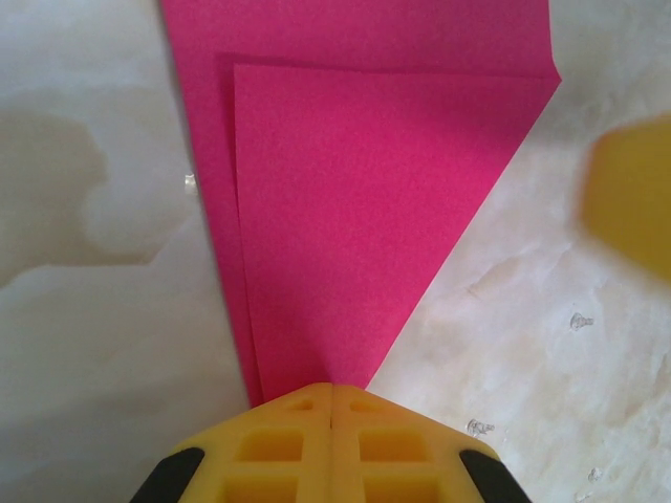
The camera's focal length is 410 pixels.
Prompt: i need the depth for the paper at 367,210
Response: 9.1 cm

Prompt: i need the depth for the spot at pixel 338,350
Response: 9.3 cm

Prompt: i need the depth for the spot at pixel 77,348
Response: 7.0 cm

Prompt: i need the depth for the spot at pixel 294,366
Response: 8.8 cm

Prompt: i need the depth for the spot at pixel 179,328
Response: 7.7 cm

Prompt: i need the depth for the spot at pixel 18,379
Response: 6.6 cm

